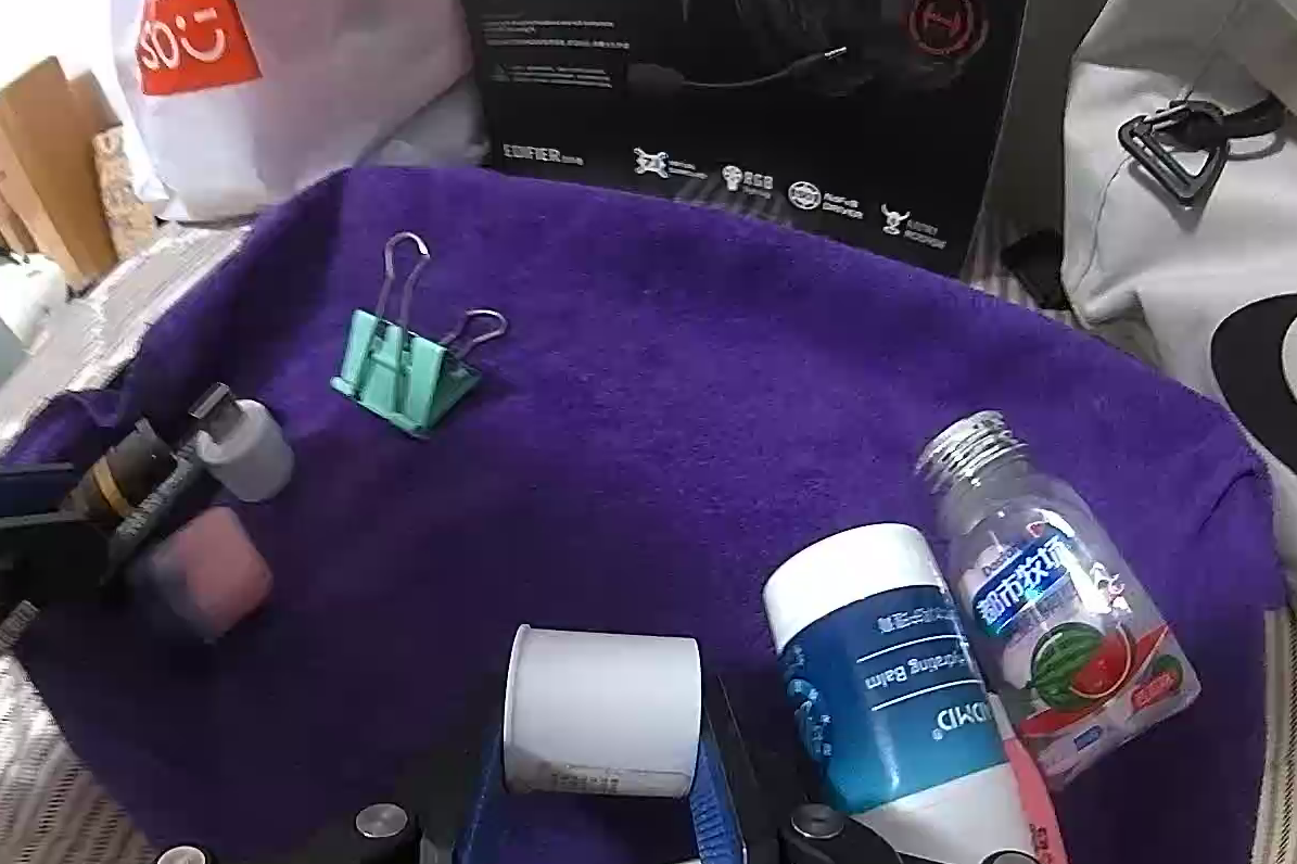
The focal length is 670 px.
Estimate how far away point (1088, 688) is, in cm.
9.9
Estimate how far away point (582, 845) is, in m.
0.119
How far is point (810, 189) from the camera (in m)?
0.214
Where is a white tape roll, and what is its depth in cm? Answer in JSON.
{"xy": [600, 714], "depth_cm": 10.1}
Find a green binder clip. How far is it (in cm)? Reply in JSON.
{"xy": [402, 376], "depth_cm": 17.8}
